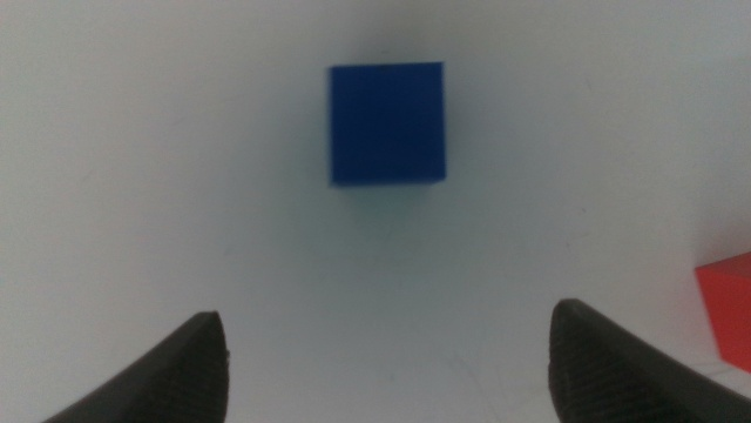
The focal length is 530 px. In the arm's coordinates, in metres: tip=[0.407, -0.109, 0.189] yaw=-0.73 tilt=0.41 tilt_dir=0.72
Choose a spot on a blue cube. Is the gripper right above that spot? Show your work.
Blue cube: pixel (387, 95)
Spot straight below the gripper: (369, 285)
Gap right in the image ≈ 0.009 m
Gap up in the image ≈ 0.086 m
Image right, in the arm's axes = (cos(yaw), sin(yaw)) = (cos(-0.73), sin(-0.73)) = (0.745, -0.667)
Image up, in the arm's axes = (-sin(yaw), cos(yaw)) = (0.667, 0.745)
Move = gap right × image right + gap up × image up = 0.009 × (0.745, -0.667) + 0.086 × (0.667, 0.745) = (0.064, 0.058) m
Target = tip + move = (0.407, -0.109) + (0.064, 0.058) = (0.471, -0.051) m
Length of the move = √(0.064² + 0.058²) = 0.086 m
Lined up (within 0.02 m)? 0.086 ≥ 0.02, so no
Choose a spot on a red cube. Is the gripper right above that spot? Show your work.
Red cube: pixel (723, 276)
Spot straight below the gripper: (369, 285)
Gap right in the image ≈ 0.172 m
Gap up in the image ≈ 0.000 m
Image right, in the arm's axes = (cos(yaw), sin(yaw)) = (cos(-0.73), sin(-0.73)) = (0.745, -0.667)
Image up, in the arm's axes = (-sin(yaw), cos(yaw)) = (0.667, 0.745)
Move = gap right × image right + gap up × image up = 0.172 × (0.745, -0.667) + 0.000 × (0.667, 0.745) = (0.128, -0.115) m
Target = tip + move = (0.407, -0.109) + (0.128, -0.115) = (0.535, -0.224) m
Length of the move = √(0.128² + (-0.115)²) = 0.172 m
Lined up (within 0.02 m)? 0.172 ≥ 0.02, so no
